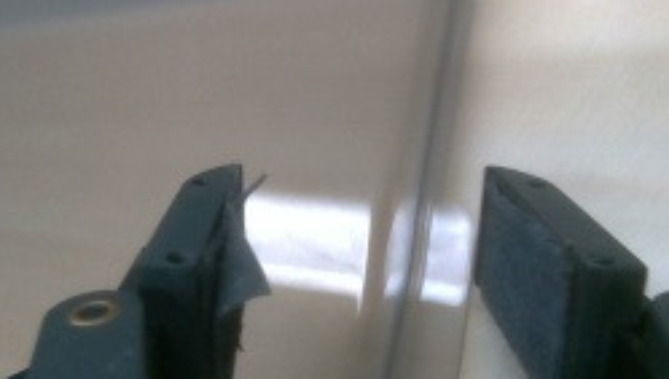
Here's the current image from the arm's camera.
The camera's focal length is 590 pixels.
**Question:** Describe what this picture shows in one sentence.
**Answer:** Two dark gripper fingers are spread open in front of a blurry, smooth beige surface with a bright reflection and a dark line running down it.

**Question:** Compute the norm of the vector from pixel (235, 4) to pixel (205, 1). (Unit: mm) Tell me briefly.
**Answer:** The distance of pixel (235, 4) from pixel (205, 1) is about 13 millimetres.

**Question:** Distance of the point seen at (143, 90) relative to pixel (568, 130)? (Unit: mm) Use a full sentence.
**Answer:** From pixel (568, 130) to the point seen at (143, 90) it is 128 millimetres.

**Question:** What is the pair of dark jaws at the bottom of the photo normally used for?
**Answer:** Gripping and holding objects

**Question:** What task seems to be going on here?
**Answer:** Possibly reaching in with an open gripper

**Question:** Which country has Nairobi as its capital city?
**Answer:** Nairobi is the capital of Kenya.

